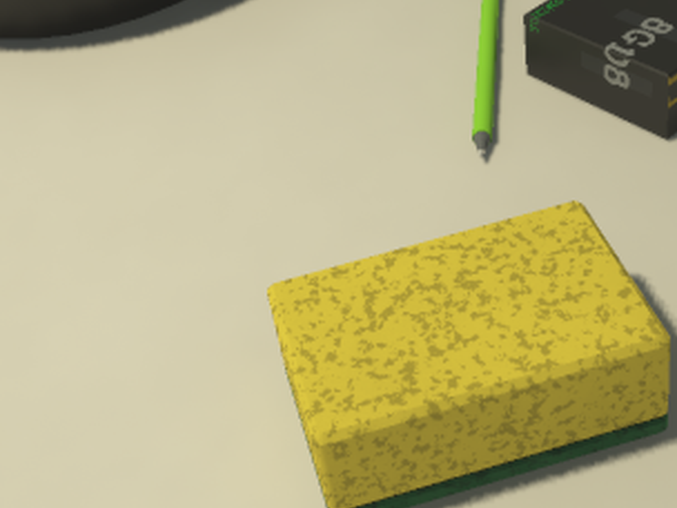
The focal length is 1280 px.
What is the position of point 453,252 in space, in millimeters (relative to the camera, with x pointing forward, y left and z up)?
(372, -33, 0)

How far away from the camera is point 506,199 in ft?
1.457

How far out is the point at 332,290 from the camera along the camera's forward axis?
0.367 meters

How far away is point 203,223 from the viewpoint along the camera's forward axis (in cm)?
45.7

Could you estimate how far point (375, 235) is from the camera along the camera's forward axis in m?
0.440

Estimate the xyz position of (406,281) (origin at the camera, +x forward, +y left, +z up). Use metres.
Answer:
(0.366, -0.019, -0.008)

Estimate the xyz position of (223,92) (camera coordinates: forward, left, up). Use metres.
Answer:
(0.518, 0.047, 0.066)

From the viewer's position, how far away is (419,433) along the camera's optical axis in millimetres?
334

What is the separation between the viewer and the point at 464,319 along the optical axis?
0.351 meters

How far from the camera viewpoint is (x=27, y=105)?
20.91 inches

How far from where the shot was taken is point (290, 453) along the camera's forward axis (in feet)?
1.227

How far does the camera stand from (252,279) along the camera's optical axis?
1.416ft
